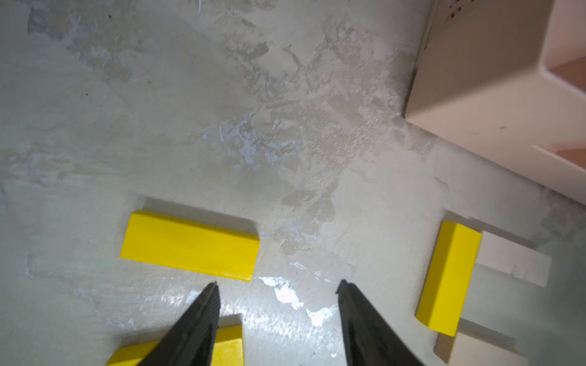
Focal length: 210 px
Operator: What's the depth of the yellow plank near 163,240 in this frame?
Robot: 14.3 cm.
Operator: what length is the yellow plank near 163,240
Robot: 8.9 cm.
